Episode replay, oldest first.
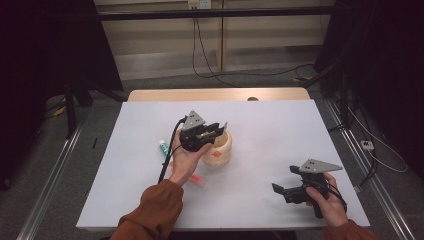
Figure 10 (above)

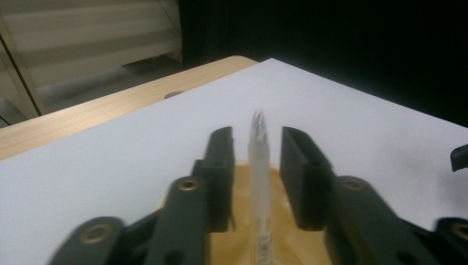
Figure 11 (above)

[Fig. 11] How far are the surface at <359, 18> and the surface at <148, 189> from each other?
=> 63.5 cm.
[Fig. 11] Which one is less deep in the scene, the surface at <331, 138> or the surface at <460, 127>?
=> The surface at <331, 138>.
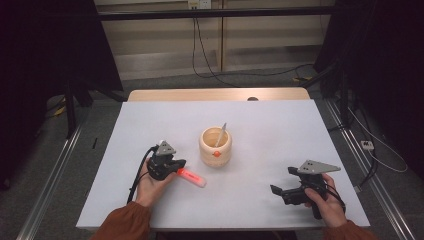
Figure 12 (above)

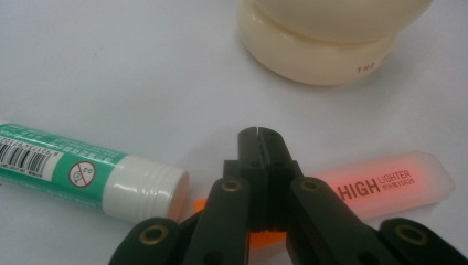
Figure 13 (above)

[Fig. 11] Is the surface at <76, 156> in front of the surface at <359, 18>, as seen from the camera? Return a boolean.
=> True
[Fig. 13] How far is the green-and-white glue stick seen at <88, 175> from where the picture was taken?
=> 9.0 cm.
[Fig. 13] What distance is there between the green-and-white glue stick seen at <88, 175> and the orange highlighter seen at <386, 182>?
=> 12.4 cm.
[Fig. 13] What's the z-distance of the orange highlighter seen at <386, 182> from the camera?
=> 10.5 cm.
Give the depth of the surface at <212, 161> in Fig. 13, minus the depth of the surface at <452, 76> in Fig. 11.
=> -39.7 cm.
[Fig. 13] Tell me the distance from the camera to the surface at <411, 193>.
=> 10.4 cm.
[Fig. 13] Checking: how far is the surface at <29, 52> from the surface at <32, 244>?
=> 12.1 cm.
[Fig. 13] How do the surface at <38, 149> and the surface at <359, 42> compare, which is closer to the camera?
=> The surface at <38, 149>.
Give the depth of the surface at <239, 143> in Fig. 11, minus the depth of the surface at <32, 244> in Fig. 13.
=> 19.7 cm.
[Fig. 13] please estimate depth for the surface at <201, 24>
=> 17.5 cm.
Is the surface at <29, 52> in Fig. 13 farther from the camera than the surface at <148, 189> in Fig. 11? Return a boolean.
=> False
